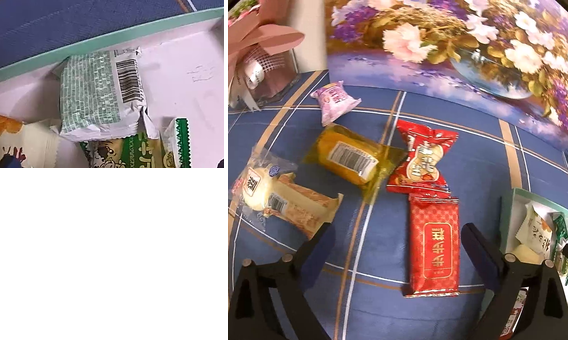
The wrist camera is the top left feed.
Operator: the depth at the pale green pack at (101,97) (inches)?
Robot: ~5.5 in
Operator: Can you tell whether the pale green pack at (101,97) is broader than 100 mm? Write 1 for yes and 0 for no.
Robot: 0
